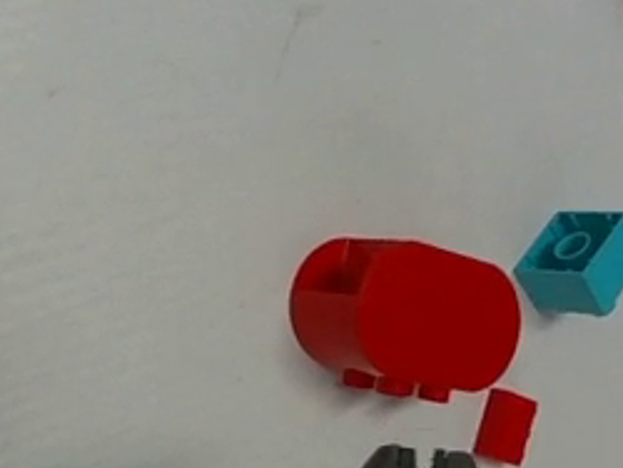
1. To slide the teal brick at pixel (576, 262) away from the centre of the photo, which side of it should I push, left or right?
A: right
B: left
B
2. If I poke the right side of the red round lego at pixel (407, 312), as seen in the image, does it move closer to the teal brick at pixel (576, 262)?
A: yes
B: no
B
3. Of the left or right border of the picture, which does the red round lego at pixel (407, 312) sit away from?
A: left
B: right
A
